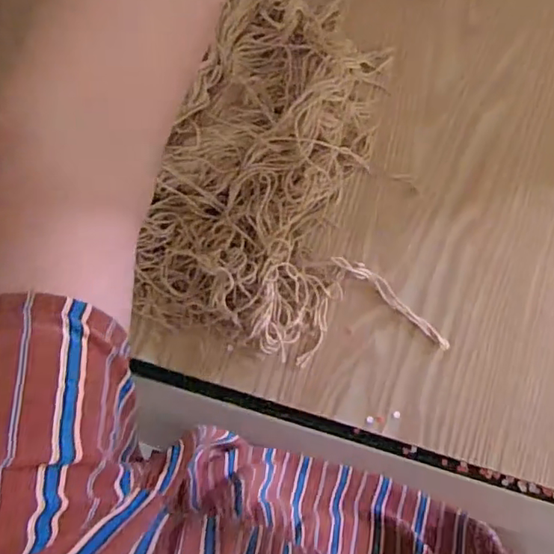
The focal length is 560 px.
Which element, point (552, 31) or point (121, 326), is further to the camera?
point (552, 31)

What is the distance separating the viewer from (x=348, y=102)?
0.45 metres

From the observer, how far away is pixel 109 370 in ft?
0.70

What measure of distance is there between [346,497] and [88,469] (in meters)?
0.27

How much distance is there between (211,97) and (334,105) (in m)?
0.10

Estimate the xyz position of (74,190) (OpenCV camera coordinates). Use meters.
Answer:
(-0.092, -0.039, 0.251)

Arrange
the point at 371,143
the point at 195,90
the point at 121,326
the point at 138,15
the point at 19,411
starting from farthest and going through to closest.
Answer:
the point at 371,143
the point at 195,90
the point at 138,15
the point at 121,326
the point at 19,411

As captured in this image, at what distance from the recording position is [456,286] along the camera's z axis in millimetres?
457

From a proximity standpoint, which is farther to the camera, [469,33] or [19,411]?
[469,33]

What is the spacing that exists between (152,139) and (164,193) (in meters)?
0.17

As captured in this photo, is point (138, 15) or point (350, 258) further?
point (350, 258)

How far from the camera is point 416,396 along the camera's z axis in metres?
0.45

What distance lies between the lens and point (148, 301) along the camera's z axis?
445 millimetres

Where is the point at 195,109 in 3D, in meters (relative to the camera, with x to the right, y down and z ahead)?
(-0.062, -0.128, 0.423)

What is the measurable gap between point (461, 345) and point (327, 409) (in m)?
0.12

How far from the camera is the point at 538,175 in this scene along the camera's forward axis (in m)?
0.46

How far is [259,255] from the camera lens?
0.44 meters

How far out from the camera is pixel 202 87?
16.54 inches

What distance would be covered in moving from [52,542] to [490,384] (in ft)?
1.19

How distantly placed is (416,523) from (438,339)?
0.462 feet

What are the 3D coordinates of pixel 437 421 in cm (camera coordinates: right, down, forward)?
(12.9, 11.6, 44.7)

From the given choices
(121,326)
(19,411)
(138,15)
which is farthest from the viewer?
(138,15)

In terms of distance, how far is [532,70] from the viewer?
1.543 feet
